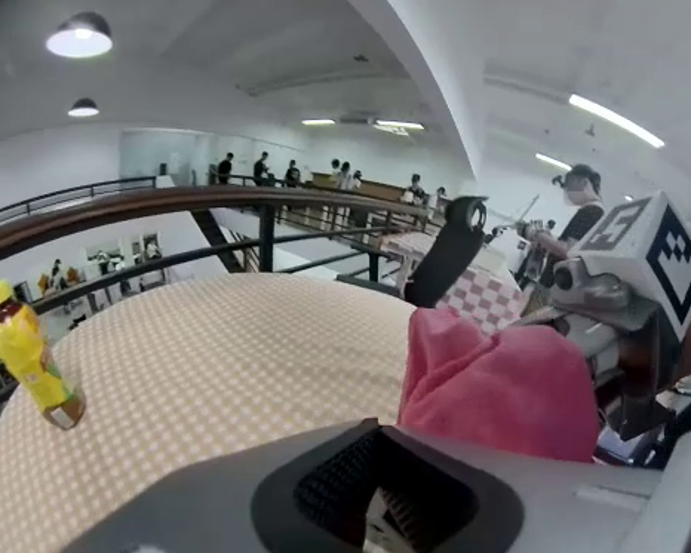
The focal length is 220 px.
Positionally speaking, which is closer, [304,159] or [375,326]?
[375,326]

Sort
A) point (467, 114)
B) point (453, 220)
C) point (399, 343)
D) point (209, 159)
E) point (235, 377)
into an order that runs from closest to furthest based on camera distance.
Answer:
point (235, 377), point (399, 343), point (453, 220), point (467, 114), point (209, 159)

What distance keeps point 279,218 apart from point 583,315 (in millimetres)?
5549

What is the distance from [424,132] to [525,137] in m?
2.678

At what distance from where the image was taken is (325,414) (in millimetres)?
288

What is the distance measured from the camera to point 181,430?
23.2cm

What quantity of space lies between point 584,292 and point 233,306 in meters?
0.596

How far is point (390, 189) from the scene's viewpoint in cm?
677.3

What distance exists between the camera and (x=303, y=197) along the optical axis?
1.132 metres

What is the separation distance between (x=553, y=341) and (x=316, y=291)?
0.590m

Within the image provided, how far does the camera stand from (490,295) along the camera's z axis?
48.71 inches

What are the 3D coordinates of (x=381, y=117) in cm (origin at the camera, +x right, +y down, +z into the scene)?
(87.7, -444.6, 566.9)

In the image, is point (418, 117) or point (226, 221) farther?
point (226, 221)

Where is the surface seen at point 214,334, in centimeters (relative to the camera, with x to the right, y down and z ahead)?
(-26.7, 10.8, 41.6)

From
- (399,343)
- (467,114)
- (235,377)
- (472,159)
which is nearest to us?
(235,377)

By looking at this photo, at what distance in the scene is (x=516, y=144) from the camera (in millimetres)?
4765

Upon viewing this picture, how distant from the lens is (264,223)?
3.379ft

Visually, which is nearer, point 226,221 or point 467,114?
point 467,114

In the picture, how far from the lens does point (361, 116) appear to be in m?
5.931

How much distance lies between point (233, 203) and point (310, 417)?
0.848 meters

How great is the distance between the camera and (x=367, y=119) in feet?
19.221

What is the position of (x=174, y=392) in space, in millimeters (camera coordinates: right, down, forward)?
(-275, 168, 283)

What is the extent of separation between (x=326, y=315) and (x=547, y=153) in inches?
290.37
